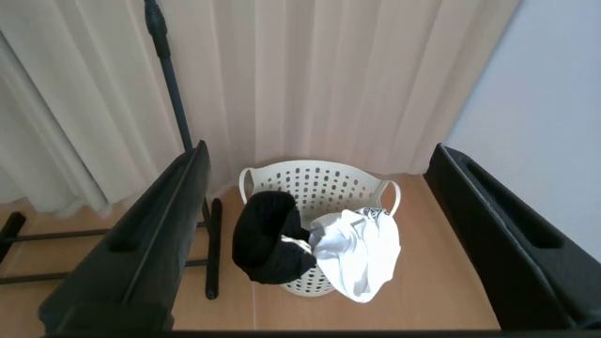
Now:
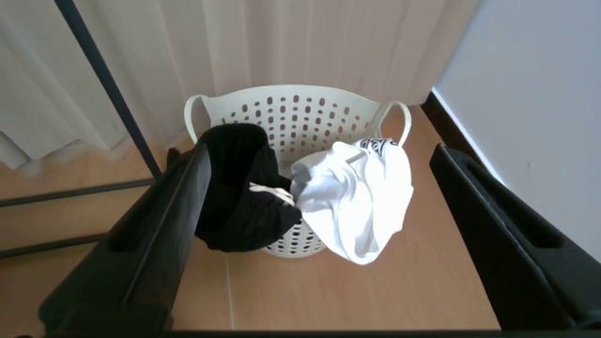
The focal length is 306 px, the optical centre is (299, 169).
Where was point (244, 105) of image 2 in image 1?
[278, 173]
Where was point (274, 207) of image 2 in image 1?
[297, 254]
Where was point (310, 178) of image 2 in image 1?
[324, 234]
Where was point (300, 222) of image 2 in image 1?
[315, 266]
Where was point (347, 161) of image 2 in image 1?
[352, 224]
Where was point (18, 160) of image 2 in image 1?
[100, 203]
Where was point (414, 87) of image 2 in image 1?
[416, 160]
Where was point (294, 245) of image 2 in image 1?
[309, 285]
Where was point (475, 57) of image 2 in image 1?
[463, 142]
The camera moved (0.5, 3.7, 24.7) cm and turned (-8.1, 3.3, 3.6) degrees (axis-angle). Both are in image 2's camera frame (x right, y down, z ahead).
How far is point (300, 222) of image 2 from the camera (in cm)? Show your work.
Match in image 1: (315, 266)
Lens distortion: small
With the camera's turn undone = (315, 266) rotated by (8.1, -3.3, -3.6) degrees = (302, 219)
Parallax in y = 219 − 222 = -3 px, too small to triangulate
Estimated depth ≈ 60.3 cm
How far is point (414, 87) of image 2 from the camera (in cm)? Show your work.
Match in image 1: (416, 160)
Lens distortion: small
With the camera's turn undone = (416, 160) rotated by (8.1, -3.3, -3.6) degrees = (396, 110)
Parallax in y = 110 − 87 = 23 px
Pixels from centre = 110 − 169 = -59 px
Depth = (focal length × move down − pixels from centre × move ahead) / parallax = (306 × 3.7 − (-59) × 24.7) / 23 = (1132.2 − (-1457.3)) / 23 = 2589.5 / 23 = 112.6 cm
